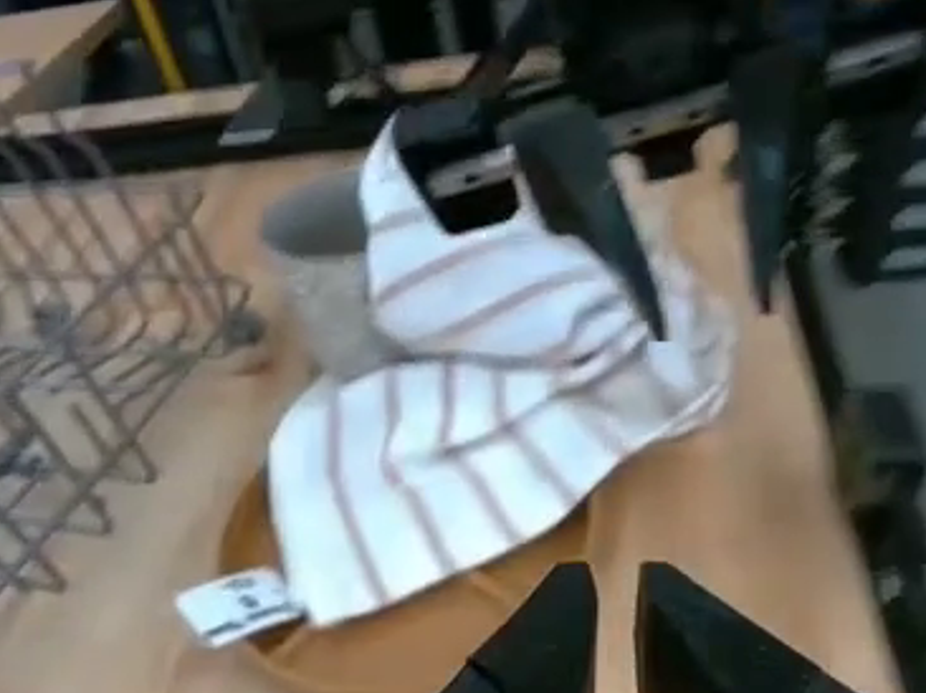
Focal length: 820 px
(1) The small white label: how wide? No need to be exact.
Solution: Approximately 4 cm.
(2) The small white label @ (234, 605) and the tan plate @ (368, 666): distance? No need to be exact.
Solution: Approximately 7 cm.
